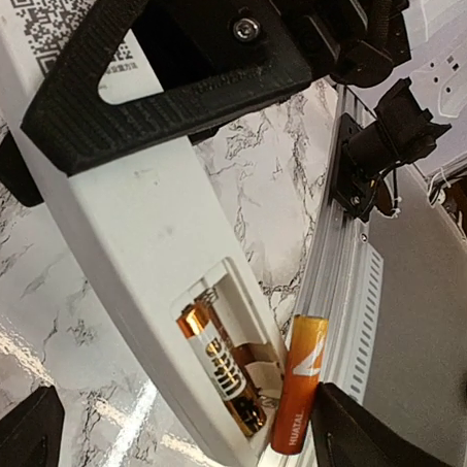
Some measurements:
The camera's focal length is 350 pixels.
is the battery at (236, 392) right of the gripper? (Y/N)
Y
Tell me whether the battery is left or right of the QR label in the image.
right
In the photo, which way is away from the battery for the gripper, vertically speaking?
down
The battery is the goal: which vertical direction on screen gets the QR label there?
down
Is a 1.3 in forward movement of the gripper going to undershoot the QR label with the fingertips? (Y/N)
N
